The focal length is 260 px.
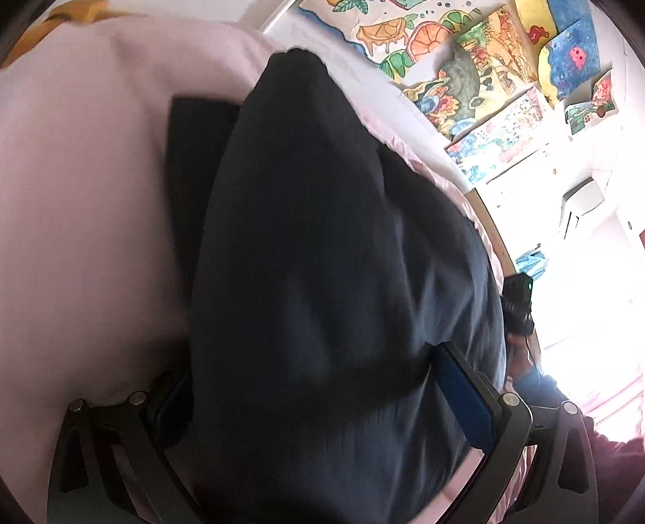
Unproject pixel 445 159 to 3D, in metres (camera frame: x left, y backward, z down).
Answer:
(-0.361, -0.646, -0.303)

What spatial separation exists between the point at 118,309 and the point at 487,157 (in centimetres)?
90.0

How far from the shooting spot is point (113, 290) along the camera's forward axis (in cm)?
6.5

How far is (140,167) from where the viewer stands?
86mm

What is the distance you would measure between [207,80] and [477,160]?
2.612 ft

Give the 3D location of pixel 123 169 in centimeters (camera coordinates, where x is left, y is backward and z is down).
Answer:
(8.3, -7.8, -4.0)

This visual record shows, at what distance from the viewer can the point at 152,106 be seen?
105mm

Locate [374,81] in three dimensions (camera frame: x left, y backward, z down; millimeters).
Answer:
(-101, -404, -356)

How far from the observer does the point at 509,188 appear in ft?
2.674

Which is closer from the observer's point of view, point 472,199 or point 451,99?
point 451,99

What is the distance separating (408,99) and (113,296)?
23.33 inches

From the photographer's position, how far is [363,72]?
38.1 cm

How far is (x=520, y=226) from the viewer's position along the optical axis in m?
1.127

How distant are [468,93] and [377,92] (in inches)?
9.18

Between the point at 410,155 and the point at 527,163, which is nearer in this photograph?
the point at 410,155

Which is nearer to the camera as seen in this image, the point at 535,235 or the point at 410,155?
the point at 410,155

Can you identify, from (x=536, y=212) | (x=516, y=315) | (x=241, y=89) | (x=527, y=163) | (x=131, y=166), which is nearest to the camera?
(x=131, y=166)

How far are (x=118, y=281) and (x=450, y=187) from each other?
0.689m

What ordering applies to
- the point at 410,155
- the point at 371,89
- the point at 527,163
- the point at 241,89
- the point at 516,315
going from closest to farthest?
the point at 241,89, the point at 516,315, the point at 371,89, the point at 410,155, the point at 527,163

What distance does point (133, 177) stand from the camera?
8.2cm

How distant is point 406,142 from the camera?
573 millimetres

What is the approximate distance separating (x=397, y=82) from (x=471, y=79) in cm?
18.8

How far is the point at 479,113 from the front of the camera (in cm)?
48.4
